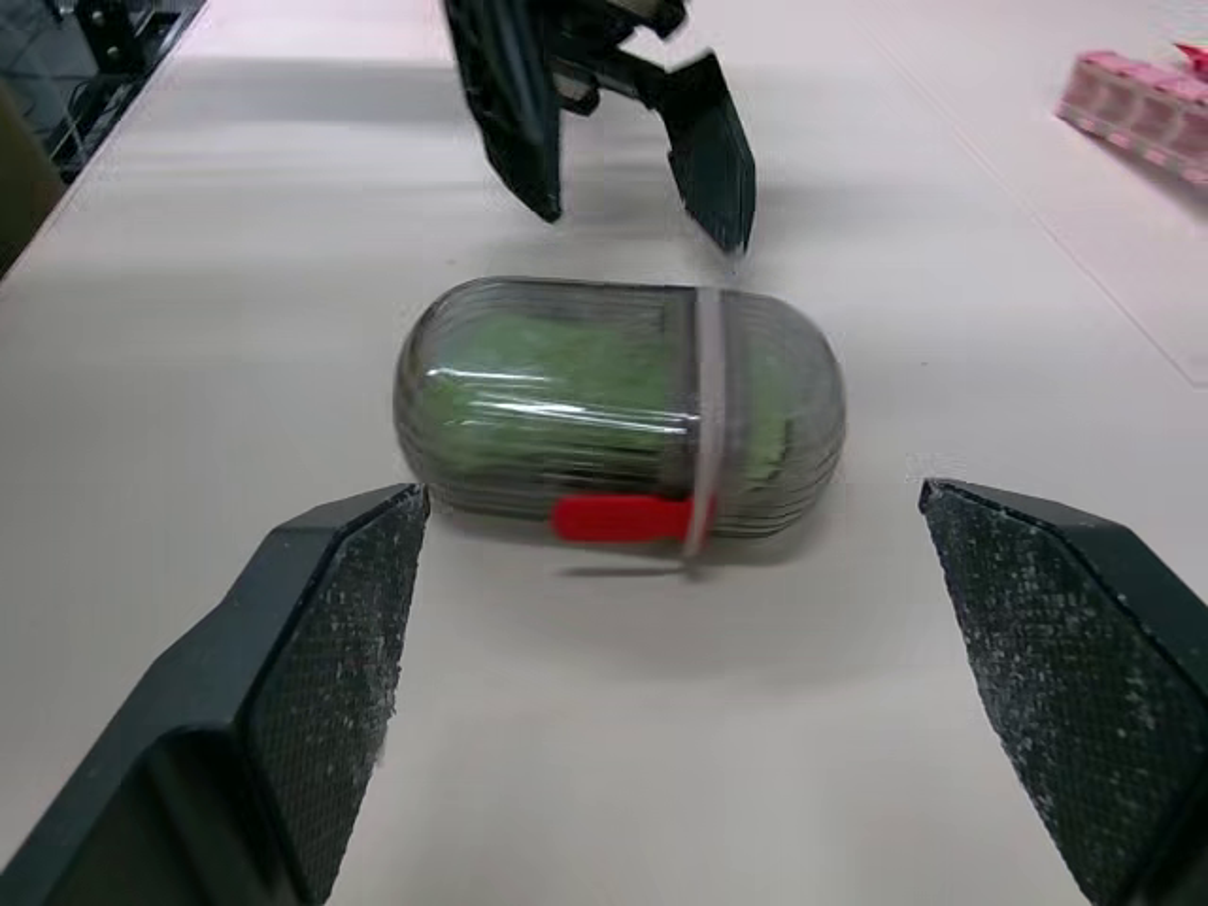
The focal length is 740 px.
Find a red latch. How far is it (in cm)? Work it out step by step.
Pixel: (620, 516)
Endpoints: (552, 519), (689, 519)
Apparent span = 689 - 552 = 137 px
Physical span ≈ 3.0 cm
Depth = focal length * physical span / apparent span = 740 * 3.0 / 137 = 16.2 cm
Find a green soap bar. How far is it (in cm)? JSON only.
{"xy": [548, 406], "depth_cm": 15.8}
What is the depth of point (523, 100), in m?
0.20
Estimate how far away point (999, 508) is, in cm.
8.6
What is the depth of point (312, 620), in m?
0.07
